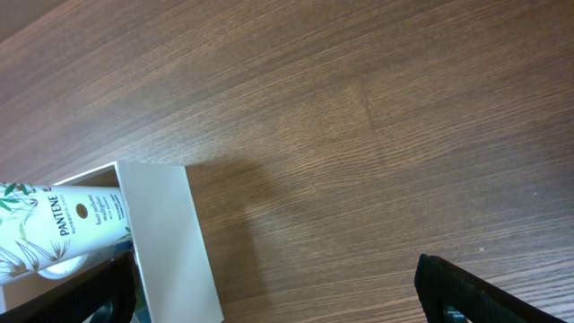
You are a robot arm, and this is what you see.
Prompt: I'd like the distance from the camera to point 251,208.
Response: 327mm.

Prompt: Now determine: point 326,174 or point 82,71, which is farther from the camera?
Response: Point 82,71.

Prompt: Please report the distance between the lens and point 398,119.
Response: 292mm.

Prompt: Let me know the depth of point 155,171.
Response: 293mm.

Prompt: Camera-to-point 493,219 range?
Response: 266mm.

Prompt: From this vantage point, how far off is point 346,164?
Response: 303mm.

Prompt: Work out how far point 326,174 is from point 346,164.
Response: 24mm.

